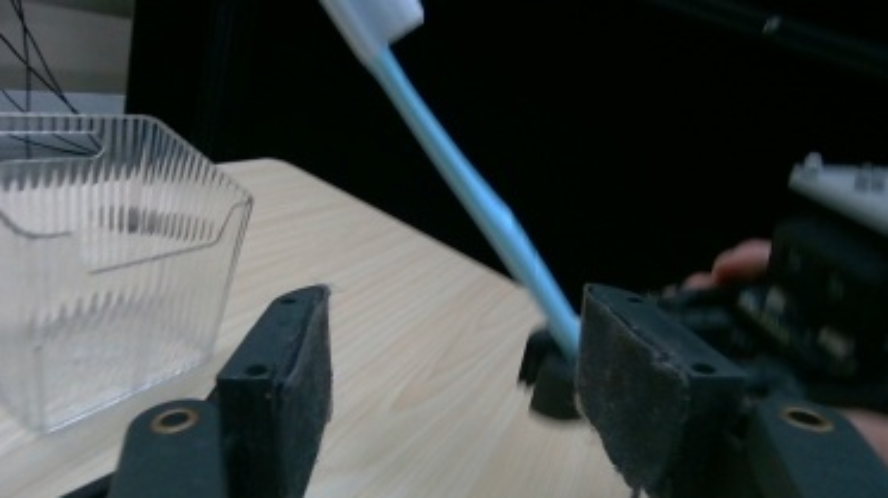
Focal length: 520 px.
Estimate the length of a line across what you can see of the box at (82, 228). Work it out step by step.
Actual size ≈ 15.1 cm
Endpoints: (82, 115), (82, 422)
Size in pixels = 422 - 115 = 307 px
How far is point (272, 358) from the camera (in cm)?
7.4
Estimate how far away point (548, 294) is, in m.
0.19
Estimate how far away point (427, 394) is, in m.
0.35
